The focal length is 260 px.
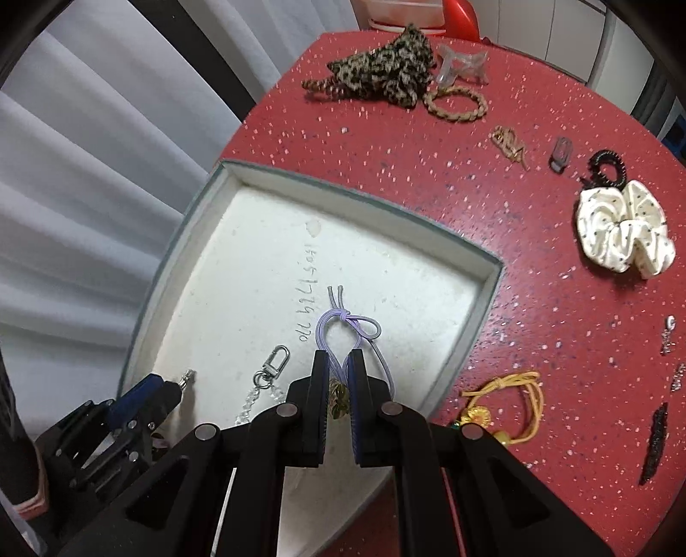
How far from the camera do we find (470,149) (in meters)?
0.160

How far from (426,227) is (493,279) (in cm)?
4.3

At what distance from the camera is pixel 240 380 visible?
16.8 centimetres

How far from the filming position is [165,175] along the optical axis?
12.29 inches

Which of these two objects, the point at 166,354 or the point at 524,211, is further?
the point at 166,354

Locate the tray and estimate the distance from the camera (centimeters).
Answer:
(472, 294), 13.9 centimeters

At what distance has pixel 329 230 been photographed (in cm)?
17.2

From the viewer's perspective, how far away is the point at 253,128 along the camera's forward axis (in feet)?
0.747

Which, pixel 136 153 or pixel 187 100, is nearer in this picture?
pixel 136 153

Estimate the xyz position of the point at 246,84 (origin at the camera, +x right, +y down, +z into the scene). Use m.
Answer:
(-0.193, -0.447, 0.411)

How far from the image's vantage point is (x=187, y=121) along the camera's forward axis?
0.992 ft

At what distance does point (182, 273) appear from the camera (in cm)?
19.5

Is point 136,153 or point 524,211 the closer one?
point 524,211

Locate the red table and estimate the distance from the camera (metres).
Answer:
(492, 214), 0.148 metres

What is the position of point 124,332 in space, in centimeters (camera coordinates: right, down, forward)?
(-36.2, 6.8, 34.1)

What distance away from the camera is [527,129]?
15.0cm

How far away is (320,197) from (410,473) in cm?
15.4

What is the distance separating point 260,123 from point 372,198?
0.185m

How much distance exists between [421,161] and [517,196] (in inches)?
2.95

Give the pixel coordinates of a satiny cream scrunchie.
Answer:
[622, 232]
